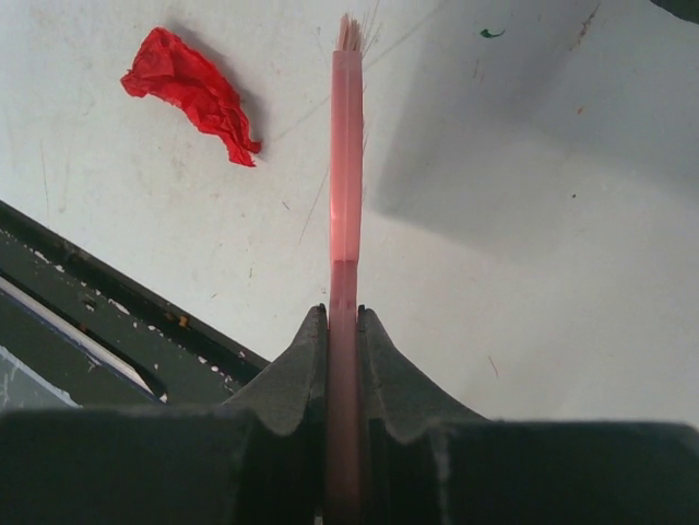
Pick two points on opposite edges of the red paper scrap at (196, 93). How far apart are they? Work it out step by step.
Physical size ≈ 9.5 cm
Edges: (136, 53), (249, 128)
Size in pixels = sqrt((249 - 136)^2 + (128 - 53)^2) = 136 px
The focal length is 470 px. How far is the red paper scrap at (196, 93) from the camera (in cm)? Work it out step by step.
Distance = focal length * physical size / size in pixels = 470 * 9.5 / 136 = 32.8 cm
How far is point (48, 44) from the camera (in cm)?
37.4
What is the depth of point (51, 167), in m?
0.400
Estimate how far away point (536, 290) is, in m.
0.269
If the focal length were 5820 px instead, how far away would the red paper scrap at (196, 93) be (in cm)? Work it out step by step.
Distance = focal length * physical size / size in pixels = 5820 * 9.5 / 136 = 406.5 cm
